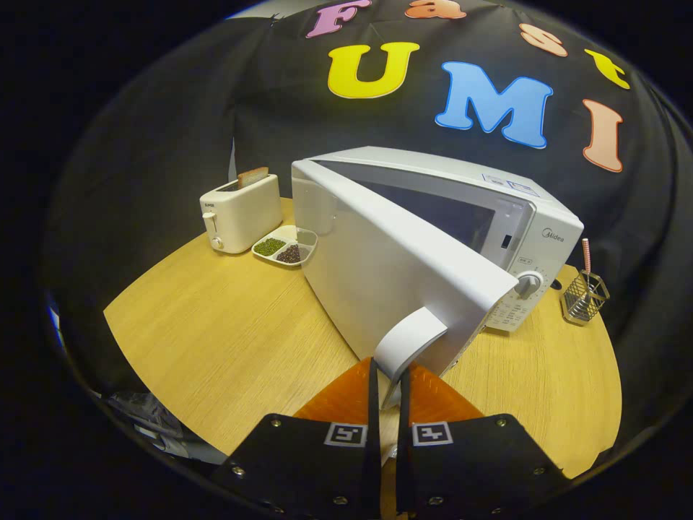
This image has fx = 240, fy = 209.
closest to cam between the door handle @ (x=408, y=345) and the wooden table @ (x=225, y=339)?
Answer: The door handle
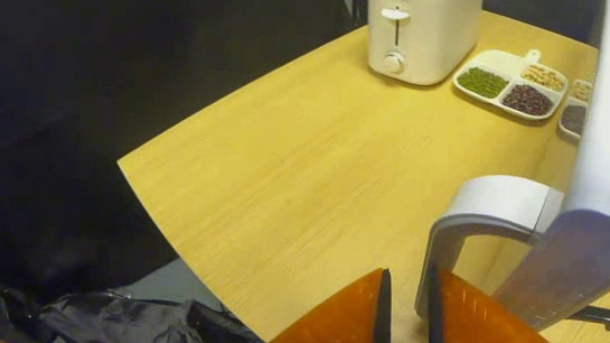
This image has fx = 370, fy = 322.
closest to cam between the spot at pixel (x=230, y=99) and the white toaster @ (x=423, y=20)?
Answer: The white toaster @ (x=423, y=20)
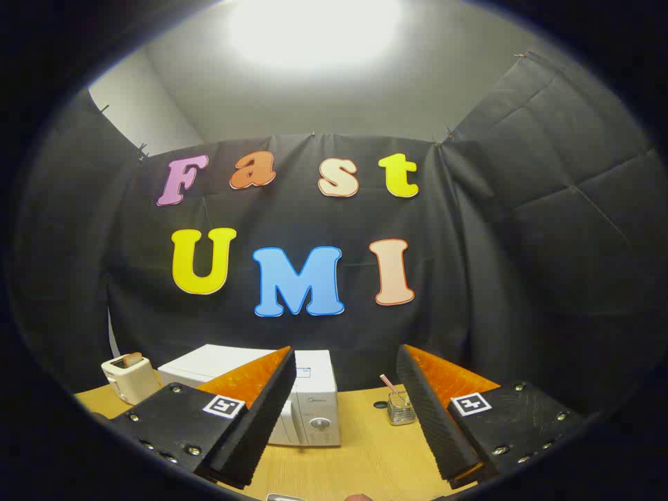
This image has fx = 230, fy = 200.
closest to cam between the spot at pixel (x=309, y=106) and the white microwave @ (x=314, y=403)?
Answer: The white microwave @ (x=314, y=403)
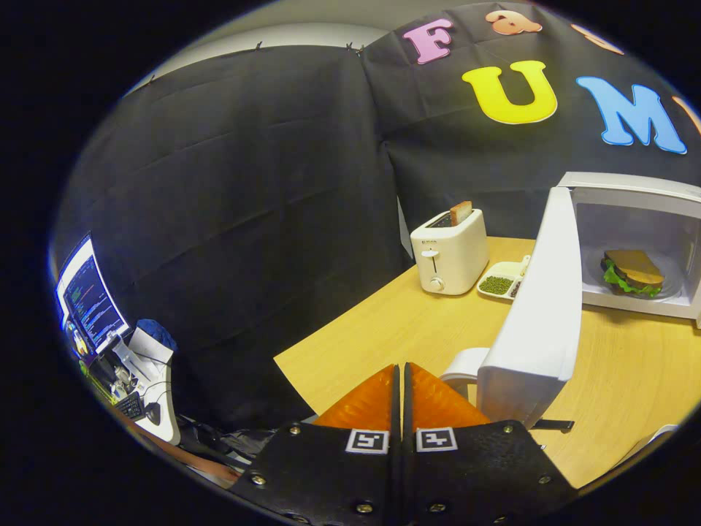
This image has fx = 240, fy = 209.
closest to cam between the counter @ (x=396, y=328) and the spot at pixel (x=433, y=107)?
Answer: The counter @ (x=396, y=328)
